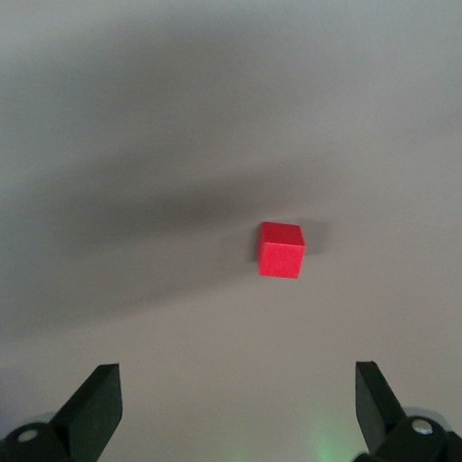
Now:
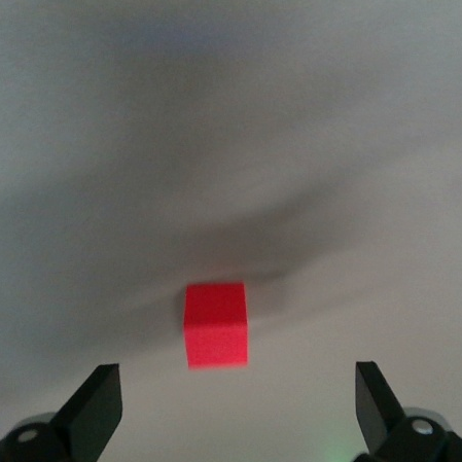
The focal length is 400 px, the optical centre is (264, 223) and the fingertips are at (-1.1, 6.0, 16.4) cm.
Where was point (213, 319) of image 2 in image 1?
[281, 240]
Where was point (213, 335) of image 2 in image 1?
[280, 249]
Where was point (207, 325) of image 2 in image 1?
[278, 242]
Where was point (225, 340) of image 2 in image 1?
[287, 255]
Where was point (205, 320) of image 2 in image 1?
[276, 240]
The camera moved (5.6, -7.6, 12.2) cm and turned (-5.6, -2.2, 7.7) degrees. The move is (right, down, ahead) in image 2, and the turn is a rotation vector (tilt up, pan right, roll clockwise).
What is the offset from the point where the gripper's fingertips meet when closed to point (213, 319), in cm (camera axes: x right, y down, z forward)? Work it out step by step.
Same point in image 1: (281, 240)
Lens distortion: small
With the camera's turn undone = (281, 240) rotated by (5.6, 2.2, -7.7) degrees = (296, 198)
Disparity in y = 198 - 319 = -121 px
Pixels from centre = 198 - 223 = -25 px
Depth = (focal length × move down - pixels from centre × move ahead) / disparity = (400 × (-7.6) - (-25) × 12.2) / (-121) = (-3040 - (-305)) / (-121) = -2735 / (-121) = 22.6 cm
Right of the camera = (x - centre x) × depth / focal length = (213 - 264) × 22.6 / 400 = -2.9 cm
Down from the camera = (y - centre y) × depth / focal length = (319 - 223) × 22.6 / 400 = 5.4 cm
From the fingertips = (right, down, depth) - fingertips = (-2.9, 5.4, 22.6) - (-1.1, 6.0, 16.4) = (-1.8, -0.6, 6.2) cm
Between the fingers? no
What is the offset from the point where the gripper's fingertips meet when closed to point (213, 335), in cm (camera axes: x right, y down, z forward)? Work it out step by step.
Same point in image 1: (280, 249)
Lens distortion: small
With the camera's turn undone = (280, 249) rotated by (5.6, 2.2, -7.7) degrees = (296, 207)
Disparity in y = 207 - 335 = -128 px
Pixels from centre = 207 - 223 = -16 px
Depth = (focal length × move down - pixels from centre × move ahead) / disparity = (400 × (-7.6) - (-16) × 12.2) / (-128) = (-3040 - (-195.2)) / (-128) = -2844.8 / (-128) = 22.2 cm
Right of the camera = (x - centre x) × depth / focal length = (213 - 264) × 22.2 / 400 = -2.8 cm
Down from the camera = (y - centre y) × depth / focal length = (335 - 223) × 22.2 / 400 = 6.2 cm
From the fingertips = (right, down, depth) - fingertips = (-2.8, 6.2, 22.2) - (-1.1, 6.0, 16.4) = (-1.7, 0.2, 5.8) cm
Between the fingers? no
